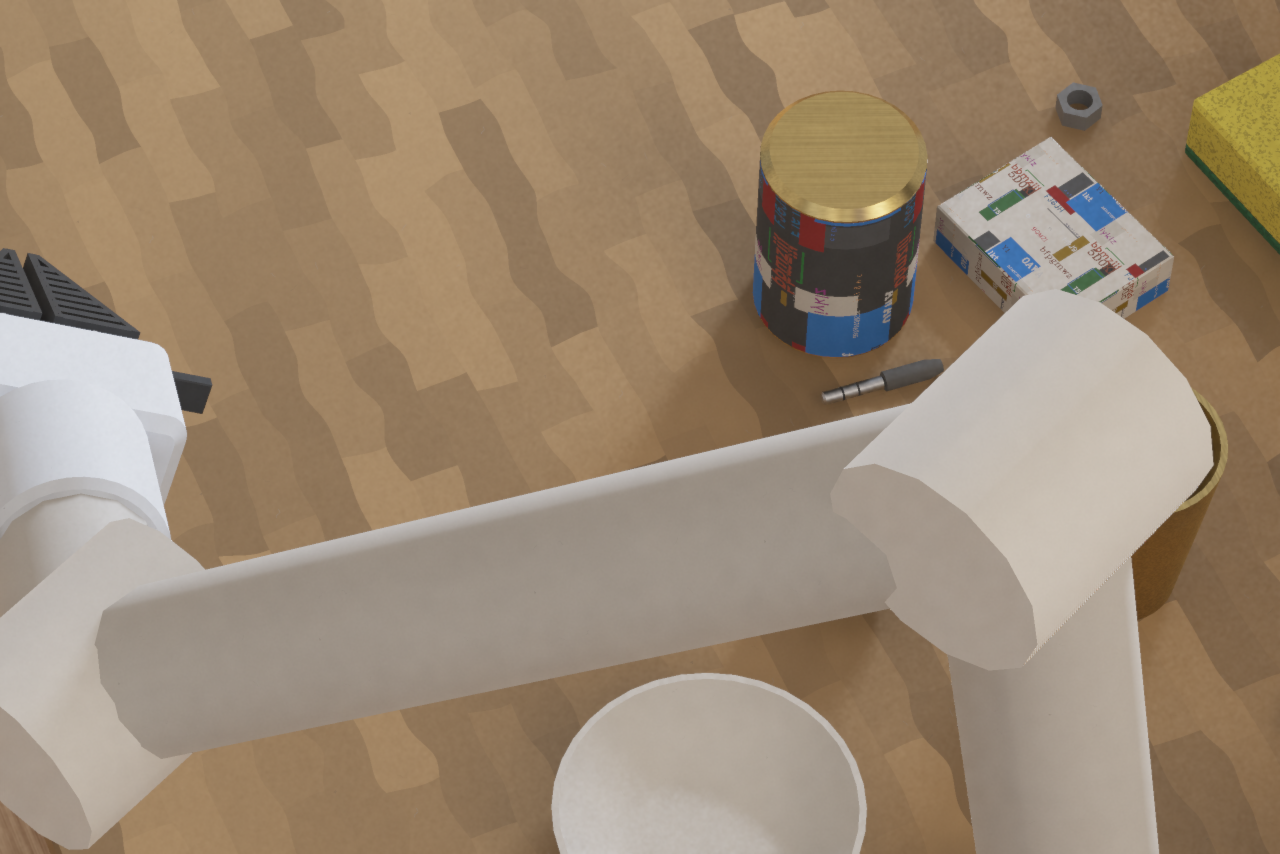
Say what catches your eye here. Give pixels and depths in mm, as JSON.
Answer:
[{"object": "plug", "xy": [886, 380], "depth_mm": 1996}, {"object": "nut", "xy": [1079, 97], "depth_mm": 2097}]

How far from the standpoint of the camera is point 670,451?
78.07 inches

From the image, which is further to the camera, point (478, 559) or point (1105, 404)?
point (478, 559)

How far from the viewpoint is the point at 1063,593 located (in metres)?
1.204

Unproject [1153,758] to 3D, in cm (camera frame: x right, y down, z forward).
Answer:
(22.1, 14.3, 189.4)

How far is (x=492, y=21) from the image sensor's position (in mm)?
2126

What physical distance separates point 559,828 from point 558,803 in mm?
12

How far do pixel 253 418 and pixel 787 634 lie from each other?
26.5 cm

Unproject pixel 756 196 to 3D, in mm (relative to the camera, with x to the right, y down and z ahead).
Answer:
(55, -108, 2066)

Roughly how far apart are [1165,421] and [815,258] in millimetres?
739

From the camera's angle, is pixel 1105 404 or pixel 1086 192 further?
pixel 1086 192

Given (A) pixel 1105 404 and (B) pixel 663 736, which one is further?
(B) pixel 663 736

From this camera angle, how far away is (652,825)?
1868 mm

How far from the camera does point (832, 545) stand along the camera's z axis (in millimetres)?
1240

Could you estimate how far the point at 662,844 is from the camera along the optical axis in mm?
1863

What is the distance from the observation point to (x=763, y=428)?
6.531 ft

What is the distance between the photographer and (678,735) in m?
1.884

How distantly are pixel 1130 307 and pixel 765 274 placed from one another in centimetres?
17.3
